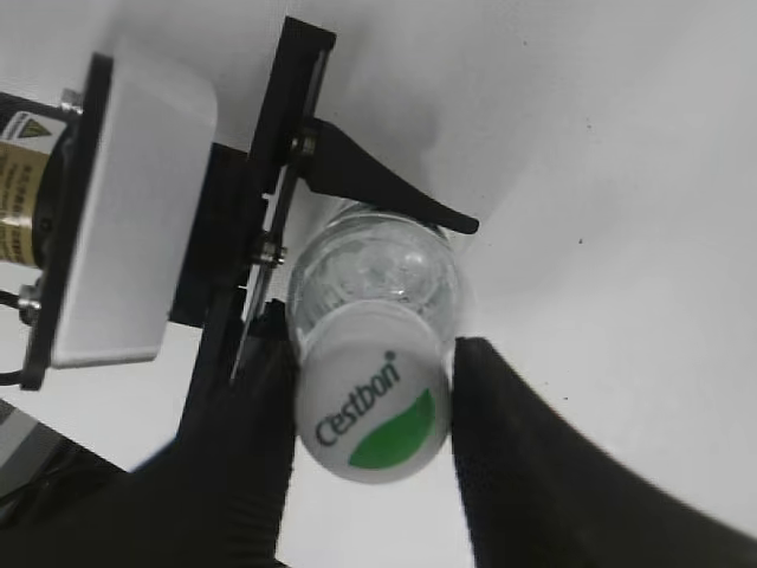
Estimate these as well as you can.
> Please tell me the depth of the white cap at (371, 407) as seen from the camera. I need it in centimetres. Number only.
11
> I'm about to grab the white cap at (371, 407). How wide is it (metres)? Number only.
0.03
